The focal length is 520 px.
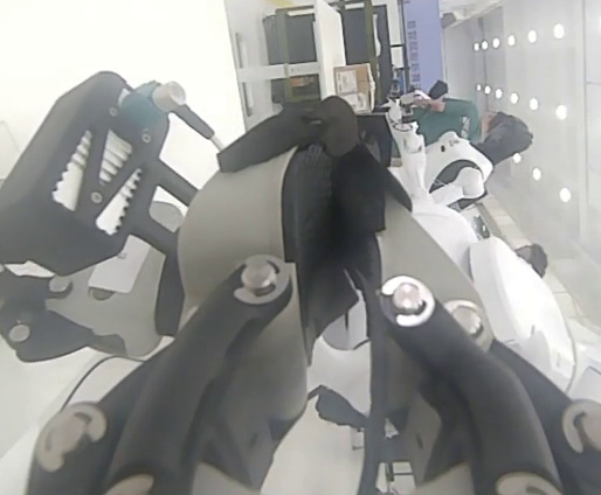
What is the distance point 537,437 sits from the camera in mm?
72

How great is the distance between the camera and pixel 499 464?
0.226 ft

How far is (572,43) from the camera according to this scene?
5949mm

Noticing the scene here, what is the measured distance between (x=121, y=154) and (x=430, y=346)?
144 millimetres

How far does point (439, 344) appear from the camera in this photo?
87mm

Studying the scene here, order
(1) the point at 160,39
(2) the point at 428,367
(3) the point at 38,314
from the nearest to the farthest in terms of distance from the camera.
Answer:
1. (2) the point at 428,367
2. (3) the point at 38,314
3. (1) the point at 160,39

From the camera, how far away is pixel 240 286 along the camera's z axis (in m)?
0.098

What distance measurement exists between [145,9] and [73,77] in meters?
0.164

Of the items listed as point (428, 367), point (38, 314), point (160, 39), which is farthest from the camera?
point (160, 39)

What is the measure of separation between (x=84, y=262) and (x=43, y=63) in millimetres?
270

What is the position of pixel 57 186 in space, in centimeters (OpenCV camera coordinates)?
(-7.2, -2.0, 16.3)

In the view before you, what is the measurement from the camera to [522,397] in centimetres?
7.7

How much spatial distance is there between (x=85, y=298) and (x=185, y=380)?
0.188m

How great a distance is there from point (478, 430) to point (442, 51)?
6.936 metres

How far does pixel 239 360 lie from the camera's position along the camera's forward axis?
8.9 centimetres

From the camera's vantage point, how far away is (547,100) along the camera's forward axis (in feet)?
20.410

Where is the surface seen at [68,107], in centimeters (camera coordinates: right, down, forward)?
(-8.0, -5.1, 18.5)

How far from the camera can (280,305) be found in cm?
9.5

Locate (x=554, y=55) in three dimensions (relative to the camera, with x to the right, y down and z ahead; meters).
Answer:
(3.258, -2.468, 6.059)

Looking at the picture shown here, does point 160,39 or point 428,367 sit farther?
point 160,39

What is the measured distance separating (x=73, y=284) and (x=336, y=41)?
2495mm

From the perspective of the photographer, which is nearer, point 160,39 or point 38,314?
point 38,314
